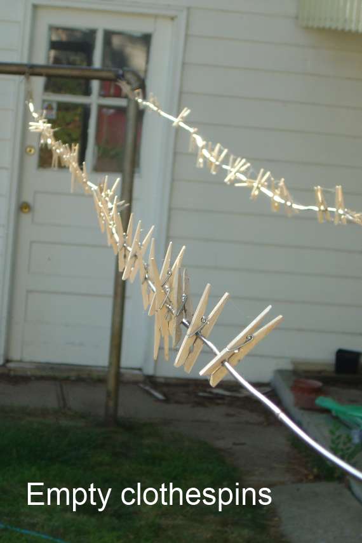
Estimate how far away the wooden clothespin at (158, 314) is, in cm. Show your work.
Edges: (162, 269), (165, 355)
Real size ≈ 19.4 cm
Size in the image = √((165 - 162)² + (355 - 269)²) = 86 px
Focal length ≈ 910 px
Distance from the camera = focal length · real size / size in the image = 910 · 19.4 / 86 = 205.3 cm
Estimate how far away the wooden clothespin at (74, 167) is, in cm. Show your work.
Edges: (76, 144), (73, 192)
Real size ≈ 20.1 cm
Size in the image = √((76 - 73)² + (192 - 144)²) = 48 px
Distance from the camera = focal length · real size / size in the image = 910 · 20.1 / 48 = 381.1 cm
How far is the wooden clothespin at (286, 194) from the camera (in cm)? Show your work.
Edges: (283, 178), (289, 214)
Real size ≈ 10.3 cm
Size in the image = √((289 - 283)² + (214 - 178)²) = 36 px
Distance from the camera = focal length · real size / size in the image = 910 · 10.3 / 36 = 260.4 cm
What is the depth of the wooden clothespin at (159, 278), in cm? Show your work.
Edges: (153, 240), (151, 316)
Real size ≈ 17.5 cm
Size in the image = √((153 - 151)² + (316 - 240)²) = 76 px
Distance from the camera = focal length · real size / size in the image = 910 · 17.5 / 76 = 209.5 cm
